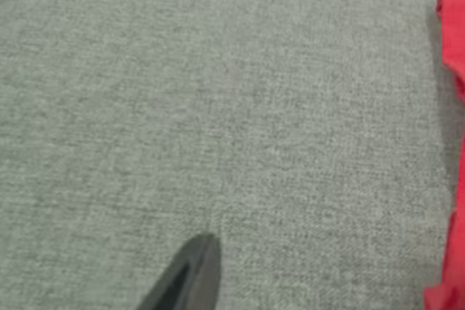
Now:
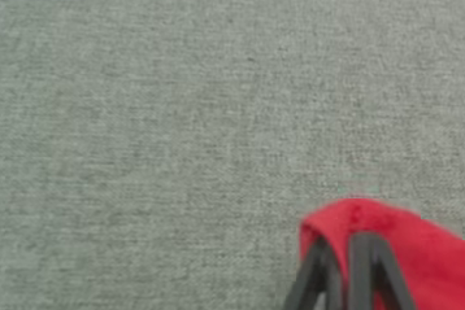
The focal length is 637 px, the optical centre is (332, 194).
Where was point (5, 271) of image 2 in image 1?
[107, 44]
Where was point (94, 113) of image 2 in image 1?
out of view
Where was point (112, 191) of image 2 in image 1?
[176, 18]
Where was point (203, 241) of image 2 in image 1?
[234, 45]
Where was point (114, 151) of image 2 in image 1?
[179, 1]
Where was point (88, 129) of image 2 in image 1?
out of view
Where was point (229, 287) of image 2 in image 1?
[249, 65]
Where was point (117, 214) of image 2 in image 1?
[179, 28]
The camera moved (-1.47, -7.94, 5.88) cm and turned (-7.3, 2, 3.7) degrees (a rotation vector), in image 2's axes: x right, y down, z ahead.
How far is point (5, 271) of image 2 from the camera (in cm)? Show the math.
Match in image 1: (107, 44)
Lens distortion: small
Corrected for the turn = (107, 44) rotated by (7.3, -2, -3.7) degrees = (60, -31)
Parallax in y = -31 - 271 = -302 px
Pixels from centre = -31 - 194 = -225 px
Depth = (focal length * move down - pixels from centre * move ahead) / parallax = (637 * (-7.94) - (-225) * 5.88) / (-302) = (-5057.78 - (-1323)) / (-302) = -3734.78 / (-302) = 12.4 cm
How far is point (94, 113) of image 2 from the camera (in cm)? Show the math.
Match in image 1: out of view, so can't triangulate
Depth ~ 15.5 cm
